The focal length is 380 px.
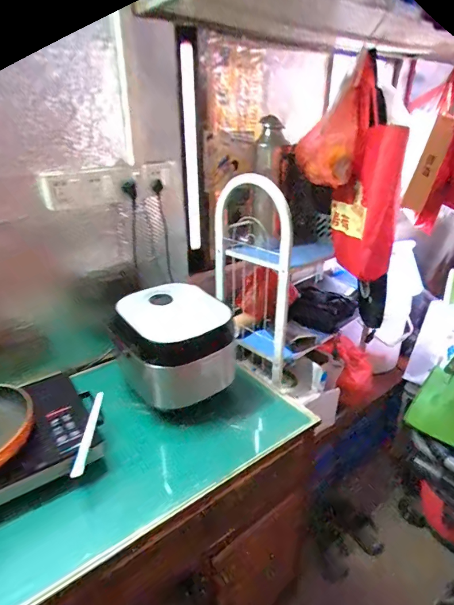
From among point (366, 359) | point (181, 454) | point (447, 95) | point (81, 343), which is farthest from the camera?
point (366, 359)

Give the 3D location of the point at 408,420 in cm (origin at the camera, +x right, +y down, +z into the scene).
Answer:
(71.8, 46.6, 149.5)

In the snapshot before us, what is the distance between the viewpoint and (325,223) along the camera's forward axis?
1.286 metres

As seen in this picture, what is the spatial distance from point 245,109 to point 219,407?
1.010 meters

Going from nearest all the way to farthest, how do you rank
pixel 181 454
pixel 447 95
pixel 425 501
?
pixel 181 454, pixel 447 95, pixel 425 501

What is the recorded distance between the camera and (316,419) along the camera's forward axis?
98.6 centimetres

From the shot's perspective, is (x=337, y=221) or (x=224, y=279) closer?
(x=337, y=221)

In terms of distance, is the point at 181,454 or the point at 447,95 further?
the point at 447,95

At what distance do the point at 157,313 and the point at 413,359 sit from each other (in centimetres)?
126.7

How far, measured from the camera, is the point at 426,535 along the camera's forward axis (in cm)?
143.3

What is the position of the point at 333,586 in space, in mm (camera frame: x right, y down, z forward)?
(400, 1066, 1422)

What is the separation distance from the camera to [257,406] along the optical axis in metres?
1.014

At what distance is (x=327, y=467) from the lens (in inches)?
64.45

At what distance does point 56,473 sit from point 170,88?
3.566ft

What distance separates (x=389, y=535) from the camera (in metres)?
1.489

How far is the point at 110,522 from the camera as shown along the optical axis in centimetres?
83.2

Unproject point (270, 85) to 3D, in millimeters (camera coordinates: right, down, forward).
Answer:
(152, -762, 1327)

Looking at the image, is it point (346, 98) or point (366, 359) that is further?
point (366, 359)

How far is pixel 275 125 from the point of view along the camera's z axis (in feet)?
3.841

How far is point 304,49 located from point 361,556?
1.930m

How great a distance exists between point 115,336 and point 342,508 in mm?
1180

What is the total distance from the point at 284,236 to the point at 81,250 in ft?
2.029

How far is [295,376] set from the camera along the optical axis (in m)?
1.342
